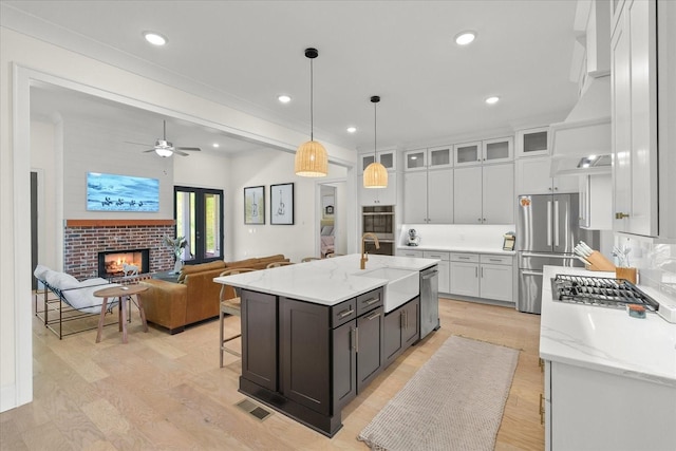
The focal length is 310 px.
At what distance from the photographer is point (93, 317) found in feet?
14.6

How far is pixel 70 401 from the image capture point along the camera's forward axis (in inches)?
94.8

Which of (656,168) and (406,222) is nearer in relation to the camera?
(656,168)

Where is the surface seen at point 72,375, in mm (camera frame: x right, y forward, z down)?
(-2380, 2814, 1344)

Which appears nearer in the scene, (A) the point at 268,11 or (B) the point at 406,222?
(A) the point at 268,11

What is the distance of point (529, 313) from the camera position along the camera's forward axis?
468 cm

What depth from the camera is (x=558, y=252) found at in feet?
14.8

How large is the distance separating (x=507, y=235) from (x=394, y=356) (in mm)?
3408

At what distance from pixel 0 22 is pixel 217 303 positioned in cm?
331

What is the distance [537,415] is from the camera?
2.27m

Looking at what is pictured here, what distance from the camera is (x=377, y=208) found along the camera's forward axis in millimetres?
6160

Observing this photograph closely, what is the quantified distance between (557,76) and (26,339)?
209 inches

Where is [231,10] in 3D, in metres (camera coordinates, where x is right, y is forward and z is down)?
(-0.76, 2.25, -1.54)

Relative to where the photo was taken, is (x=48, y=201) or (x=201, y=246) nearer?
(x=48, y=201)

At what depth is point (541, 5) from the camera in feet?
7.27

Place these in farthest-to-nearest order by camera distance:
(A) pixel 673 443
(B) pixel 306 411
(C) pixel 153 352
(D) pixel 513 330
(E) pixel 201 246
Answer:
(E) pixel 201 246
(D) pixel 513 330
(C) pixel 153 352
(B) pixel 306 411
(A) pixel 673 443

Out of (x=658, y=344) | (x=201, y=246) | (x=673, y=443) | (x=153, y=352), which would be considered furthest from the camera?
(x=201, y=246)

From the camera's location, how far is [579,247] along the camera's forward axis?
10.3 ft

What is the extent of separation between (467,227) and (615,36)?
4475 mm

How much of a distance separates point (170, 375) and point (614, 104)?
370 cm

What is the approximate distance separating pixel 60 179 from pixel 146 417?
205 inches

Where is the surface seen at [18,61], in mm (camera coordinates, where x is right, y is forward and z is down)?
(-2337, 2297, -1197)

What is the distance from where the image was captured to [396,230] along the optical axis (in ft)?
19.5
